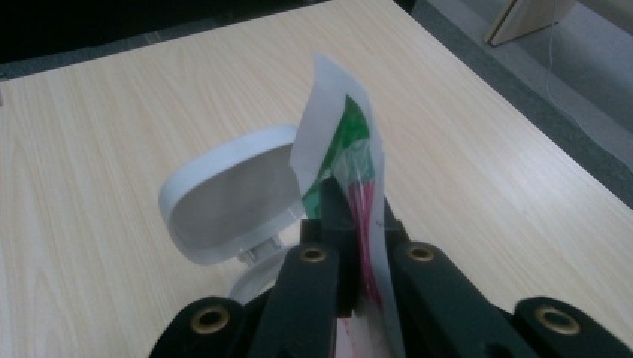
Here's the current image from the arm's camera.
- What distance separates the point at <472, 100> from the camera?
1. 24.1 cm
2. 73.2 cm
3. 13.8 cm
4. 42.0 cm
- 4. 42.0 cm
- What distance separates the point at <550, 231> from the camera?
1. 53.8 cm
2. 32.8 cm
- 2. 32.8 cm
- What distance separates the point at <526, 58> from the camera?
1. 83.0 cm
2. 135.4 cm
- 2. 135.4 cm
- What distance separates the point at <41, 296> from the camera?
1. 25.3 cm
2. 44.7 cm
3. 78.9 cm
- 1. 25.3 cm
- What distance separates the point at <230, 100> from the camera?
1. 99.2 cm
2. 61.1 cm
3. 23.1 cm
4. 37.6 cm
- 4. 37.6 cm
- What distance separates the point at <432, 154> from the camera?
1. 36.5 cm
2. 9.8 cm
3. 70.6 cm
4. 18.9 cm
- 1. 36.5 cm
